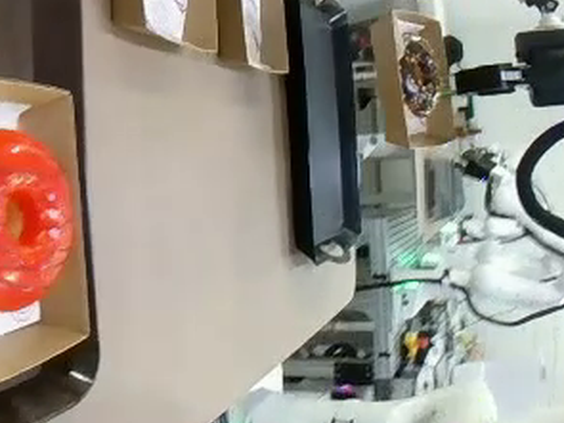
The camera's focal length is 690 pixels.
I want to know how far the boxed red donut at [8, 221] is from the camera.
Maybe 33.1 cm.
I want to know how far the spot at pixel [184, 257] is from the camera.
Maybe 58.7 cm.
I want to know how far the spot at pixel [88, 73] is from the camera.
Maybe 45.9 cm.
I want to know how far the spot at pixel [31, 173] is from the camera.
Maybe 33.6 cm.
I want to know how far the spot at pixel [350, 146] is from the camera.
Maybe 110.5 cm.
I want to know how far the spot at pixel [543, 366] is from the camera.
Maybe 387.8 cm.
